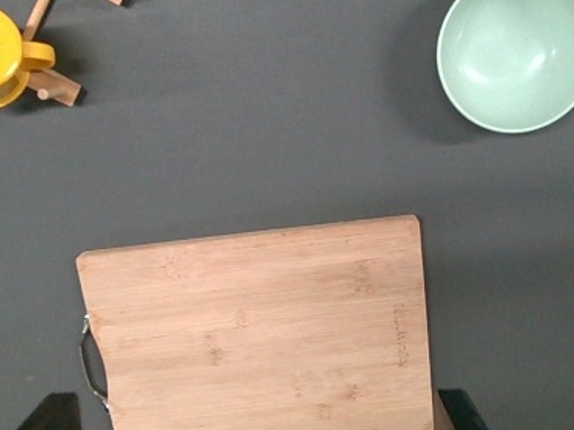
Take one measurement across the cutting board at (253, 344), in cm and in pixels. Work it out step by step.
Real size ≈ 32.4 cm
Opposite edges: (103, 361), (426, 325)
Size in pixels = √((426 - 103)² + (361 - 325)²) = 325 px
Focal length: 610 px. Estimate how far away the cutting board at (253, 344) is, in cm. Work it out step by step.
Distance = focal length × real size / size in pixels = 610 × 32.4 / 325 = 60.8 cm
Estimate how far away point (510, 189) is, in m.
0.575
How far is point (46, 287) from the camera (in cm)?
59.9
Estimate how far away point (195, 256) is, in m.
0.579
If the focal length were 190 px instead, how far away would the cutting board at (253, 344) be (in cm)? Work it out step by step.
Distance = focal length × real size / size in pixels = 190 × 32.4 / 325 = 18.9 cm
